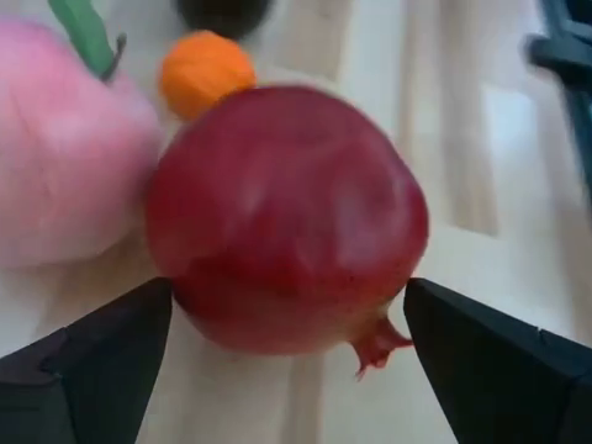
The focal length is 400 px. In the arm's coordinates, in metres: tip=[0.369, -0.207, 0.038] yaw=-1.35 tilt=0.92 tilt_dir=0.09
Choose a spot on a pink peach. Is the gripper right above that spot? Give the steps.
Pink peach: pixel (35, 160)
Spot straight below the gripper: (296, 295)
Error right in the image: about -0.066 m
Error up in the image: about 0.019 m
Image right, in the arm's axes = (cos(yaw), sin(yaw)) = (cos(-1.35), sin(-1.35)) = (0.219, -0.976)
Image up, in the arm's axes = (-sin(yaw), cos(yaw)) = (0.976, 0.219)
Move = error right * image right + error up * image up = -0.066 * (0.219, -0.976) + 0.019 * (0.976, 0.219) = (0.004, 0.069) m
Target = tip + move = (0.369, -0.207) + (0.004, 0.069) = (0.373, -0.138) m
Distance to move = sqrt(0.004^2 + 0.069^2) = 0.069 m
Lined up (within 0.02 m)? 0.069 >= 0.02, so no
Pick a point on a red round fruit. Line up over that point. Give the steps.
Red round fruit: pixel (286, 222)
Spot straight below the gripper: (296, 295)
Error right in the image: about -0.008 m
Error up in the image: about 0.004 m
Image right, in the arm's axes = (cos(yaw), sin(yaw)) = (cos(-1.35), sin(-1.35)) = (0.219, -0.976)
Image up, in the arm's axes = (-sin(yaw), cos(yaw)) = (0.976, 0.219)
Move = error right * image right + error up * image up = -0.008 * (0.219, -0.976) + 0.004 * (0.976, 0.219) = (0.002, 0.009) m
Target = tip + move = (0.369, -0.207) + (0.002, 0.009) = (0.371, -0.198) m
Distance to move = sqrt(0.002^2 + 0.009^2) = 0.009 m
Lined up before the move (within 0.02 m)? 0.009 < 0.02, so yes
